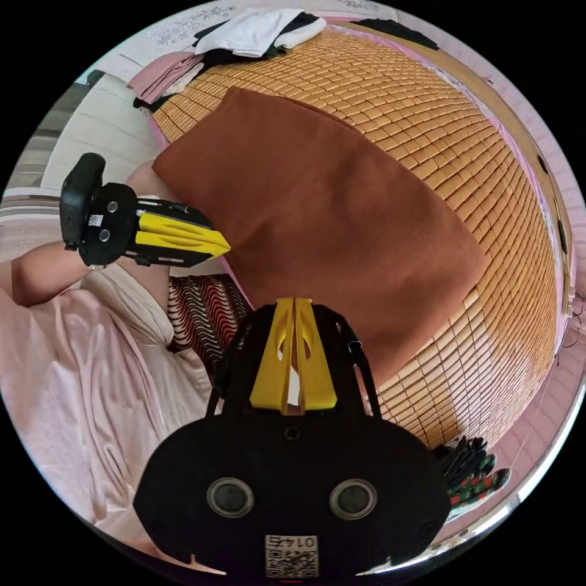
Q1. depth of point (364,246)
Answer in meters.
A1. 0.232 m

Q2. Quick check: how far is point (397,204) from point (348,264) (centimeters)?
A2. 12.8 cm

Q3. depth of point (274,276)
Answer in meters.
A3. 0.258 m

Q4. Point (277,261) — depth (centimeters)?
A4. 25.3 cm

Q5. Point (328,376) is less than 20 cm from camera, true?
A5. yep

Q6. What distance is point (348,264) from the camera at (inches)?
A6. 9.4 in

